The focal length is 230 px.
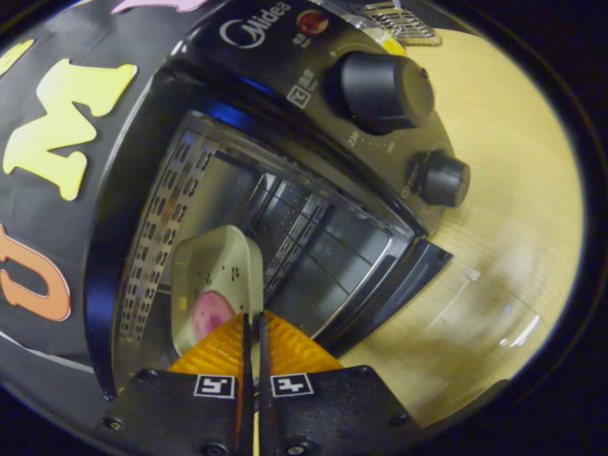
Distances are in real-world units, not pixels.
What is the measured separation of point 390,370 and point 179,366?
0.533ft

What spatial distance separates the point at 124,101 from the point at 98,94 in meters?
0.07

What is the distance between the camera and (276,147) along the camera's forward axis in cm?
6.9

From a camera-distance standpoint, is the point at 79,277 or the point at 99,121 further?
the point at 79,277

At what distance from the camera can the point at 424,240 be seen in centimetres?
14.7

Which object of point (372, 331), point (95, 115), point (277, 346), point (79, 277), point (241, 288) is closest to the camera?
point (277, 346)

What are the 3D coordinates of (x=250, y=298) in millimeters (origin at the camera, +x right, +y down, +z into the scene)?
(-32, 50, 129)

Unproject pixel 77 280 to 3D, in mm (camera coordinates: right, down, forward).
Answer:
(-522, 148, 304)

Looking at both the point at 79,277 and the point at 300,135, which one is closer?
the point at 300,135

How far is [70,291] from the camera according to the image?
0.29 m

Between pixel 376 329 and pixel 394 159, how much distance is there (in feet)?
0.51

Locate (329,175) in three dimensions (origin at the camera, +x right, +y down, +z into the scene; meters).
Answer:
(0.010, -0.023, 0.084)

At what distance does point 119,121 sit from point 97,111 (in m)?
0.06

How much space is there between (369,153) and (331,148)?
0.02 metres

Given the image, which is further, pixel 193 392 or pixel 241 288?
pixel 241 288

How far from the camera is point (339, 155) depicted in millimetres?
74

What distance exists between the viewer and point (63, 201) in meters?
0.25

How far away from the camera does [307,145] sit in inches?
2.78

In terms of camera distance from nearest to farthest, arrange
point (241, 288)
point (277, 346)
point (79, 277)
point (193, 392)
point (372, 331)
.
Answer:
point (193, 392), point (277, 346), point (241, 288), point (372, 331), point (79, 277)

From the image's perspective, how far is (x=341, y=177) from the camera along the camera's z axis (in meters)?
0.09

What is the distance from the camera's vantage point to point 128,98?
0.26m

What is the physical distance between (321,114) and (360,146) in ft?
0.07

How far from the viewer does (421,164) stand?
0.10 meters
